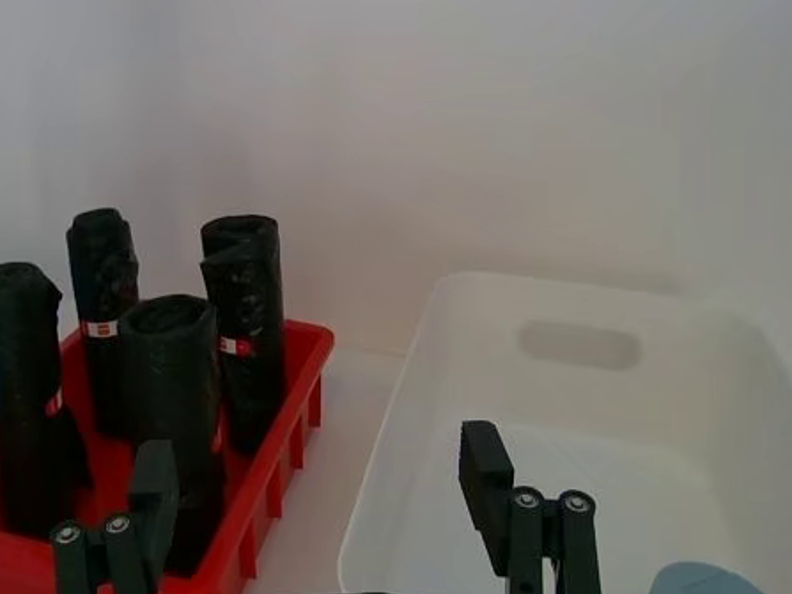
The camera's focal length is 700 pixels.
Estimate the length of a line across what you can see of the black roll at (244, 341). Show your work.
Real size ≈ 15.5 cm
Endpoints: (238, 217), (251, 453)
Size in pixels = √((251 - 238)² + (453 - 217)²) = 236 px
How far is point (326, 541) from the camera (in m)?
0.405
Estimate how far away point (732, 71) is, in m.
0.436
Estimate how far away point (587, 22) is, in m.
0.452
